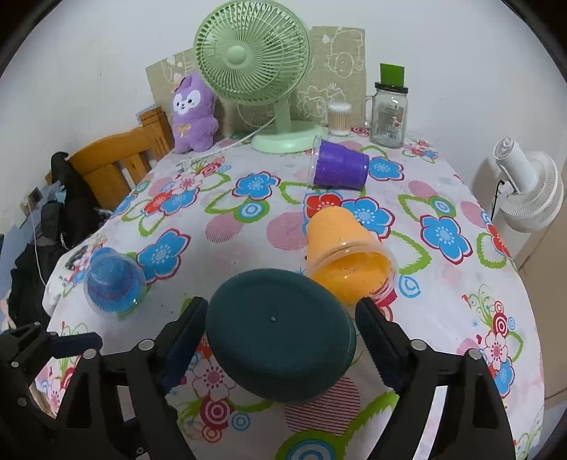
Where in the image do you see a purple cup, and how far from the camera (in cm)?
(340,166), 27.0 cm

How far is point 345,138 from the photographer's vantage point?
0.445 metres

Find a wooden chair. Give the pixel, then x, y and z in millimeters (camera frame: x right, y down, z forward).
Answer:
(117,159), at (-596, -299, 584)

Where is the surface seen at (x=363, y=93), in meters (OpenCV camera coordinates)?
(0.206, -0.378, 0.433)

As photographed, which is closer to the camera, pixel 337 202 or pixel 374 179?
pixel 337 202

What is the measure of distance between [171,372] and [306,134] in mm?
464

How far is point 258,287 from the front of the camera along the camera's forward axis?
0.087 m

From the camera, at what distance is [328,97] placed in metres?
0.457

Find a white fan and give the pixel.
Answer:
(528,188)

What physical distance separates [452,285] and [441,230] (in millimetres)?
85

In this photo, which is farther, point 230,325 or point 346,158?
point 346,158

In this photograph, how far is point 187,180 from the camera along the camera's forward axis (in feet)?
1.283

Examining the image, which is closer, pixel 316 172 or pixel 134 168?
pixel 316 172

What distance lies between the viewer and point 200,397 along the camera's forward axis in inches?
5.54

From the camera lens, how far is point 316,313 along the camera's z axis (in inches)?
3.06

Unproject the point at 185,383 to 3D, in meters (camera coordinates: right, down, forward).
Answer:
(-0.085, 0.124, 0.149)

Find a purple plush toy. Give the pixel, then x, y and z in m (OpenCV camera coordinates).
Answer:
(193, 113), at (-0.213, -0.311, 0.430)

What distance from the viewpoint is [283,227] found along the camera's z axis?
0.871 feet

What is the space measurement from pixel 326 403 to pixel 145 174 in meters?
0.810

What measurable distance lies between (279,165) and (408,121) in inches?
16.19

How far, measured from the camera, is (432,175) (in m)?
0.317

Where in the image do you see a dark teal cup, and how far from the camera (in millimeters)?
[276,336], 74 millimeters

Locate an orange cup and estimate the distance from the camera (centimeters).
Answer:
(347, 255), 15.5 centimeters
